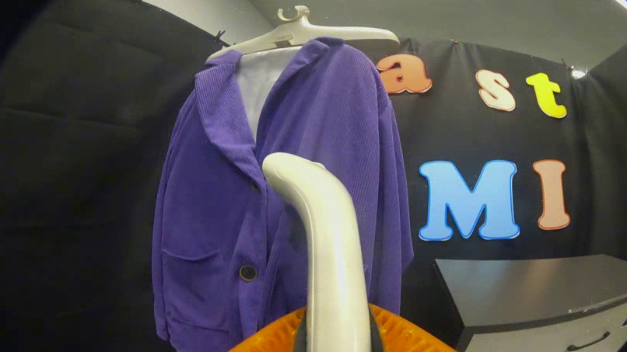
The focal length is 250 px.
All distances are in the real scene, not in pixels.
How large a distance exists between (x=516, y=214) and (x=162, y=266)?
959 mm

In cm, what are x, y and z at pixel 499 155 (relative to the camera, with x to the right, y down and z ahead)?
(63.0, -9.5, 70.2)

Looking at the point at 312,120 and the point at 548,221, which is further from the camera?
the point at 548,221

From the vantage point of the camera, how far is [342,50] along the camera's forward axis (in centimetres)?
33.9

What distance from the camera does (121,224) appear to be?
662 mm

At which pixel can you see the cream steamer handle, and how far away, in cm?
[329,257], 12.2 cm

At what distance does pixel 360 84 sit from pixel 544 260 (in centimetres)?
57.9

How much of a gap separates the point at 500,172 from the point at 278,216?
0.78m

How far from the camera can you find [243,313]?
25.8cm

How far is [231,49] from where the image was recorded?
0.44 m

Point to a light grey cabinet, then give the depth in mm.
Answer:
[531, 296], 224 mm

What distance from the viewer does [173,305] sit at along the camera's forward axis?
1.014 ft

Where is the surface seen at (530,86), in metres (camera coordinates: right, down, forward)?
(0.880, -0.463, 0.705)

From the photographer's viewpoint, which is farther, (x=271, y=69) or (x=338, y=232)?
(x=271, y=69)

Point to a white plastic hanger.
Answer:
(306, 32)

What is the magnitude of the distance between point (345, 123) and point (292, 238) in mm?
169

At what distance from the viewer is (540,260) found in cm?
37.4

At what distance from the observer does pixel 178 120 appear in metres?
0.40

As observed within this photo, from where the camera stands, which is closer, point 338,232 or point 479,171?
point 338,232

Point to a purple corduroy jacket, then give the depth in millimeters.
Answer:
(236, 218), 307 millimeters

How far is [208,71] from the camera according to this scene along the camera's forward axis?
0.34 metres
